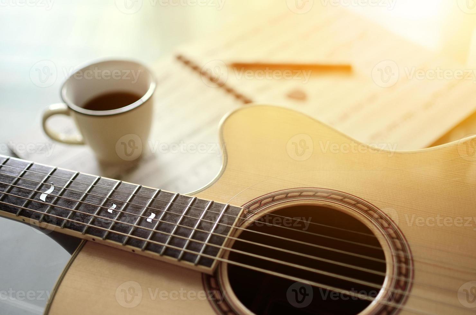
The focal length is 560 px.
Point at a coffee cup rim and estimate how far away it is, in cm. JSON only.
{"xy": [110, 111], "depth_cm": 47.4}
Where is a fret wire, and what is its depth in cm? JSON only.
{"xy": [194, 230], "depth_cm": 40.7}
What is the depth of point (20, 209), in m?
0.421
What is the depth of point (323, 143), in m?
0.459
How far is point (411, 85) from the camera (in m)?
0.565
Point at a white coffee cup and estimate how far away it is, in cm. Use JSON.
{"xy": [107, 123], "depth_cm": 47.1}
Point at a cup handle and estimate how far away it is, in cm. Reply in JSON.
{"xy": [54, 133], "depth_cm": 51.0}
